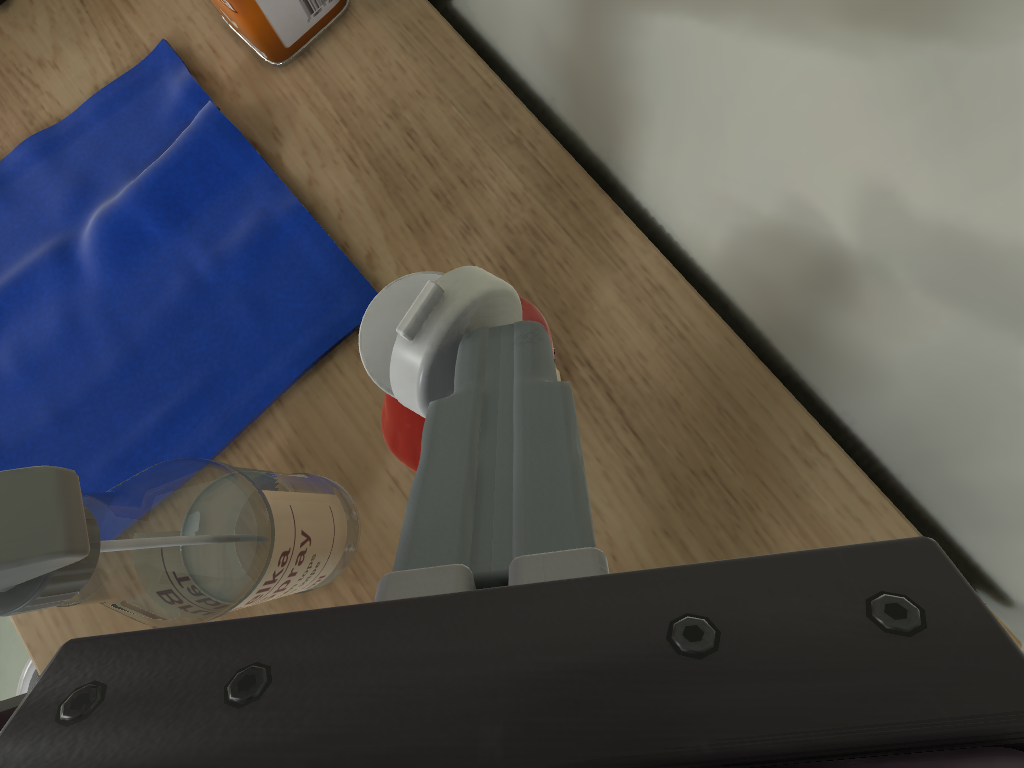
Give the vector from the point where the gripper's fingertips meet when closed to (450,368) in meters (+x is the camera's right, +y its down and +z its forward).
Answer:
(-0.015, -0.002, -0.003)

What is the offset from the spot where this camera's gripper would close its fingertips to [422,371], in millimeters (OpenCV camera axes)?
(-20, -1, -10)

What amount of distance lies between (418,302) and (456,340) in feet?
0.04

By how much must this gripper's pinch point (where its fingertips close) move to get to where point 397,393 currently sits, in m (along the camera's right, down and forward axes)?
(-0.028, 0.004, -0.001)

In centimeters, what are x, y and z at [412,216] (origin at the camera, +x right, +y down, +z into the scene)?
(-6.4, -10.8, 40.8)

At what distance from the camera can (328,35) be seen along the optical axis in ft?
1.45

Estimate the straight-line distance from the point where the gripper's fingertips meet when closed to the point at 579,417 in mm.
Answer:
222

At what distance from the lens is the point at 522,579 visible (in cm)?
7.8

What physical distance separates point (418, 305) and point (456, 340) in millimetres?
13

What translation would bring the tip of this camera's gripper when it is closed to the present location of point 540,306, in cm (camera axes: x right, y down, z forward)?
(1.7, -4.5, 23.3)

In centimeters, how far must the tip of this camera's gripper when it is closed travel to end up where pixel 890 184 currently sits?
15.4

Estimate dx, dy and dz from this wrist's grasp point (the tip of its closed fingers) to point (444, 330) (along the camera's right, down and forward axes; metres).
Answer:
(-0.015, -0.010, -0.012)

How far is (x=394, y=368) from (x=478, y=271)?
1.22 inches

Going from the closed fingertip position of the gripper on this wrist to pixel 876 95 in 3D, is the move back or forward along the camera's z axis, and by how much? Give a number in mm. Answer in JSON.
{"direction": "forward", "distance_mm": 40}

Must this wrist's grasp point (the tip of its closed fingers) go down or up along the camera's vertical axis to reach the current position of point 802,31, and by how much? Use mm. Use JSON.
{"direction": "up", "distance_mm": 109}

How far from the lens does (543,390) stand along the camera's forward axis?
0.12m

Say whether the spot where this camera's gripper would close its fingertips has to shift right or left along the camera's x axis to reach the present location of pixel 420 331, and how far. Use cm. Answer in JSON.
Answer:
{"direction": "left", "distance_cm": 2.1}

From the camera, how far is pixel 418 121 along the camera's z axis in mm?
422

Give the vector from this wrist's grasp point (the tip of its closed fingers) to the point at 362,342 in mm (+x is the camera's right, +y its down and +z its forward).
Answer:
(-44, -10, 33)

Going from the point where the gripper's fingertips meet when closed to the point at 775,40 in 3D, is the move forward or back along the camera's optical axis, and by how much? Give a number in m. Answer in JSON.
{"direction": "forward", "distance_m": 0.060}
